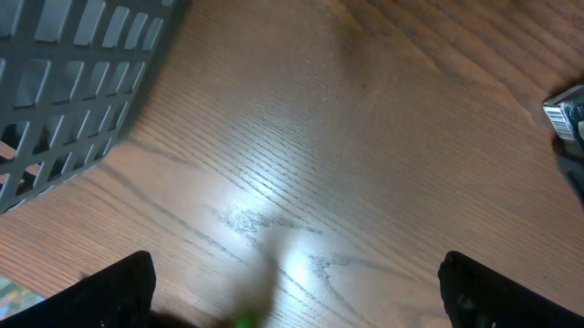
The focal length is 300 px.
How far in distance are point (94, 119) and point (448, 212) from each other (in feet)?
1.022

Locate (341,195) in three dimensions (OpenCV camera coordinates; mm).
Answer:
(46, 30, 291)

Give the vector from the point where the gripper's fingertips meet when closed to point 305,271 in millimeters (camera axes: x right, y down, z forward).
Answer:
(13, 82, 224)

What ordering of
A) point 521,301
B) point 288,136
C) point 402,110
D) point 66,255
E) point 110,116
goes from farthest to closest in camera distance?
point 66,255, point 288,136, point 402,110, point 110,116, point 521,301

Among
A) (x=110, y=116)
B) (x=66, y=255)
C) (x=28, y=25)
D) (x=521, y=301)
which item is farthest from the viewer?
(x=66, y=255)

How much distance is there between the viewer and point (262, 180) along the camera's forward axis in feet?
0.980

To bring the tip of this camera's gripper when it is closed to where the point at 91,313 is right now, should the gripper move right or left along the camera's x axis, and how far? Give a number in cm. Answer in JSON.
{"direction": "left", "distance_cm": 4.8}

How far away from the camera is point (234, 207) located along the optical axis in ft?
1.020

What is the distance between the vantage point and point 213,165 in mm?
302

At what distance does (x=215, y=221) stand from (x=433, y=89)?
24.9 cm

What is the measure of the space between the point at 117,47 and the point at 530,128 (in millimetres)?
327

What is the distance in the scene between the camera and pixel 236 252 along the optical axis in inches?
12.79

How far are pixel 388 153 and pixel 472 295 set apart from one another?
0.679 ft

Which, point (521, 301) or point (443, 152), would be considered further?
point (443, 152)

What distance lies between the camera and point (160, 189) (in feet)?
1.043

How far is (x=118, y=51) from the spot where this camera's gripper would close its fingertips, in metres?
0.187

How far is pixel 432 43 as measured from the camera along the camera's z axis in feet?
0.805

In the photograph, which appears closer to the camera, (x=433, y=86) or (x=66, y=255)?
(x=433, y=86)

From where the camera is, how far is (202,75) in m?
0.279

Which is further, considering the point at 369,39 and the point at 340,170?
the point at 340,170

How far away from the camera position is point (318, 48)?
259 millimetres

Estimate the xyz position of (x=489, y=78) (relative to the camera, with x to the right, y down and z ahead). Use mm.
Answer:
(164, -72, 246)

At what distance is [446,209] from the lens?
28.0cm

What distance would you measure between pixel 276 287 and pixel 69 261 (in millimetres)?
261

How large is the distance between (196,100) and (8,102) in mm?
156

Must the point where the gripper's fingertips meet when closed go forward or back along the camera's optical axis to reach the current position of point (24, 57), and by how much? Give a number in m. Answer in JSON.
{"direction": "forward", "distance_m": 0.038}

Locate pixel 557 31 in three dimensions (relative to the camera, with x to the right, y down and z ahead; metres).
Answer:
(0.207, -0.105, 0.231)
